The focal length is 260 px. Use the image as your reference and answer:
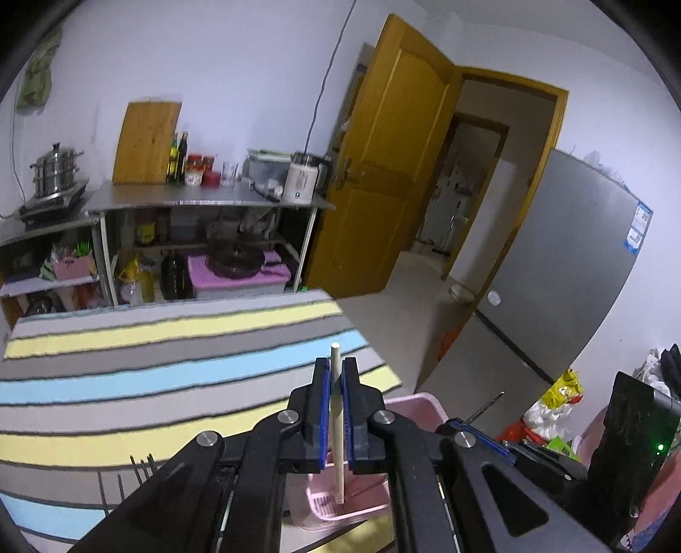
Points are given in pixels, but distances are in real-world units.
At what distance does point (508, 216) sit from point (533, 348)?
196.3cm

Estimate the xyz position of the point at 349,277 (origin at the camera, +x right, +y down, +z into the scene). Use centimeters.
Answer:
(8.5, -13.8, 184.4)

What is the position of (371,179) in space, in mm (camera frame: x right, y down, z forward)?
(201, -691, 1421)

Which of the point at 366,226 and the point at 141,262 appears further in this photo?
the point at 366,226

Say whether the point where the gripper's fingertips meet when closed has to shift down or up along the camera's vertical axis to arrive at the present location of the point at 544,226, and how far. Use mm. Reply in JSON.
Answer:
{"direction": "up", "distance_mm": 290}

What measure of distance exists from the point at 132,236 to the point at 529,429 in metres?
2.161

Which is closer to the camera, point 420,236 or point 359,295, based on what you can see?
point 359,295

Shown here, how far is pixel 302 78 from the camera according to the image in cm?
111.1

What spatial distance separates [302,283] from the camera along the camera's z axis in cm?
166.3

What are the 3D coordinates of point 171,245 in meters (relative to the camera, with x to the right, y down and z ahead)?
(-0.872, -0.273, 1.157)

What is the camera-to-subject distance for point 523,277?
0.806 metres

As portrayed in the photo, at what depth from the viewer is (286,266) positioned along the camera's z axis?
142.7 centimetres

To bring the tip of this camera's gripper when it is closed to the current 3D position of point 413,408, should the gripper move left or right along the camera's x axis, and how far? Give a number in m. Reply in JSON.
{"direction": "right", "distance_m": 0.082}

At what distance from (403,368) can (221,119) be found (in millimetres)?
1767

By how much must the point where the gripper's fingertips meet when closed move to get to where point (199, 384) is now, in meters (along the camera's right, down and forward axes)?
(-0.201, 0.093, 0.199)

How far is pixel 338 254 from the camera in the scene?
1.640 meters

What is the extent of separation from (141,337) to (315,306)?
1.206 feet

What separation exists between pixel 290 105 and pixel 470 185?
2950 mm

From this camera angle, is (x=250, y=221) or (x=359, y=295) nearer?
(x=250, y=221)

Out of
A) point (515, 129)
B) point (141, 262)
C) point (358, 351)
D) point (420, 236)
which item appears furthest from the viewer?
point (420, 236)

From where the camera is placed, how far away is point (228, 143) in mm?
1159

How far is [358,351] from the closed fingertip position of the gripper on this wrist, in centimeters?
36.9

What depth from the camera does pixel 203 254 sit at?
129.0cm

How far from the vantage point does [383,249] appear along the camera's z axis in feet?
6.159

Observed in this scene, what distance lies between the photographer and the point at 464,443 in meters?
0.062

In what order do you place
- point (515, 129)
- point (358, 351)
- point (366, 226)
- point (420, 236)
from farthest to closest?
point (420, 236), point (515, 129), point (366, 226), point (358, 351)

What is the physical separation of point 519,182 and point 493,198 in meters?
0.366
